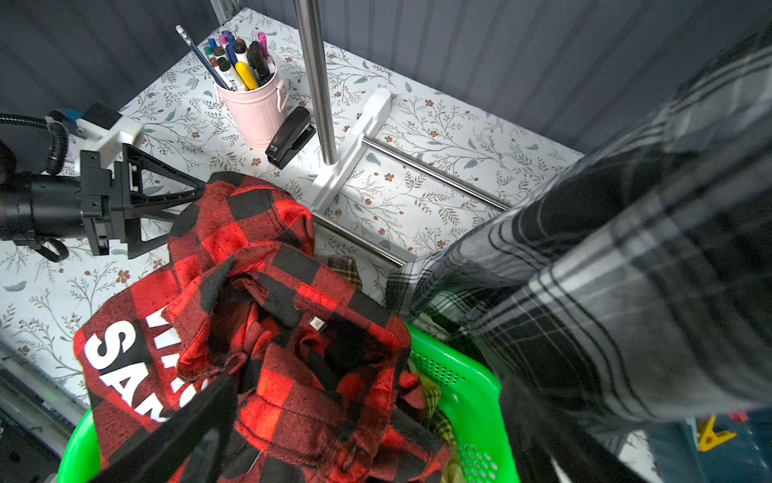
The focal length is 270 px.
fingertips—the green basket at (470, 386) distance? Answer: Looks like 9.3 inches.
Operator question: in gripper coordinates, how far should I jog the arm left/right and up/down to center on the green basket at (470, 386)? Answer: Go 4.0 inches right and 6.7 inches down.
